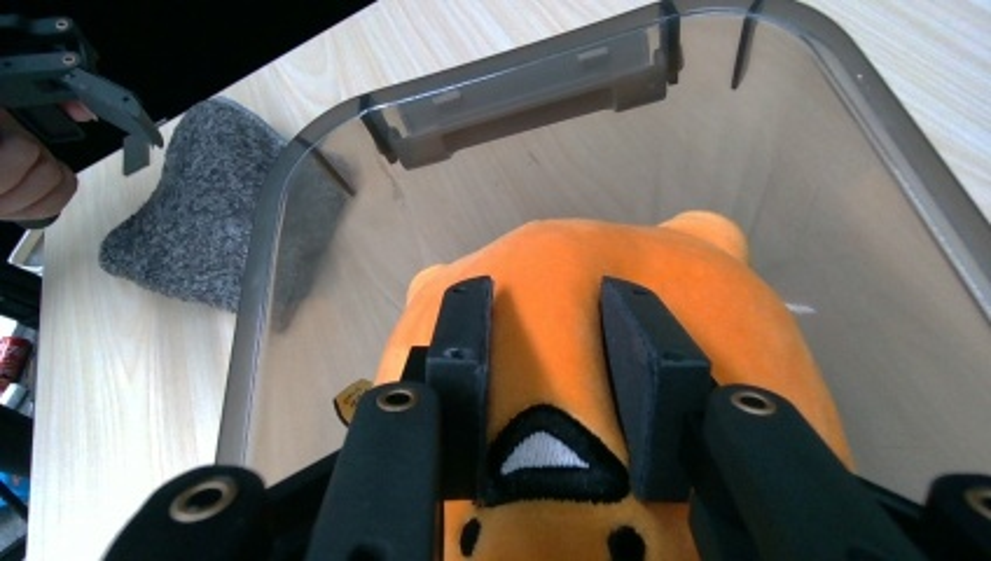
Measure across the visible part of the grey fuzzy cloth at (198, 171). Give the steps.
Actual size ≈ 13.0 cm
Edge pixels: (164, 292), (220, 99)
Apparent size = sqrt((220 - 164)^2 + (292 - 99)^2) = 201 px
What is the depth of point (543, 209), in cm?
28.0
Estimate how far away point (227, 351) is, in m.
0.296
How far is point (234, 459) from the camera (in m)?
0.112
